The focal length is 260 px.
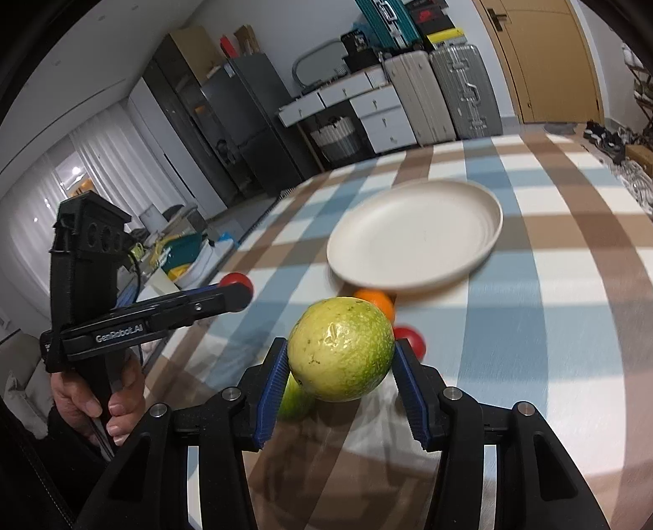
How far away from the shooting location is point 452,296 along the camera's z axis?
0.645 ft

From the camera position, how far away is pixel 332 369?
0.300 ft

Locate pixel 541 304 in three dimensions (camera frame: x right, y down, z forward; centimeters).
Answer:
(16.4, 2.7, 14.5)

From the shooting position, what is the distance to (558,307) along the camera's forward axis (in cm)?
13.4

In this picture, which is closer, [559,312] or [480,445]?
[480,445]

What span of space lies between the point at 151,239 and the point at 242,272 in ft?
4.279

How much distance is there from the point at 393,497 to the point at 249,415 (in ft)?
0.379

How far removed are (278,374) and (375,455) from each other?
3.98 inches

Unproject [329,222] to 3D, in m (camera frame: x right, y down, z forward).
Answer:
(0.004, -0.068, 0.412)

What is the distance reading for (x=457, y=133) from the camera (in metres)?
1.465

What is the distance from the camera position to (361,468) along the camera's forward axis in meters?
0.126

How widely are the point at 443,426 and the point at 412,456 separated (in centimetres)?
9.4

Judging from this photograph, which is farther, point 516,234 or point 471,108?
point 471,108

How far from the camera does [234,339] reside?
294mm

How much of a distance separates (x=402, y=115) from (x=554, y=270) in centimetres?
177.1

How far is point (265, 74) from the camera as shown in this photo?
1862mm

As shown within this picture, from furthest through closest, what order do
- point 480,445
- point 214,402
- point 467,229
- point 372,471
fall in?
point 467,229
point 372,471
point 214,402
point 480,445

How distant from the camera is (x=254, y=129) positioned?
202.4cm

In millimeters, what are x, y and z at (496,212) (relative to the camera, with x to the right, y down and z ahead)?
(168, -56, 213)

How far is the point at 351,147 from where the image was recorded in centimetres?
190.1

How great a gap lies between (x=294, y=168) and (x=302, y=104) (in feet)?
2.012

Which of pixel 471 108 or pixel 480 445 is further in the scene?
pixel 471 108

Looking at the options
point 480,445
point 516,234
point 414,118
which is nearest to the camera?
point 480,445
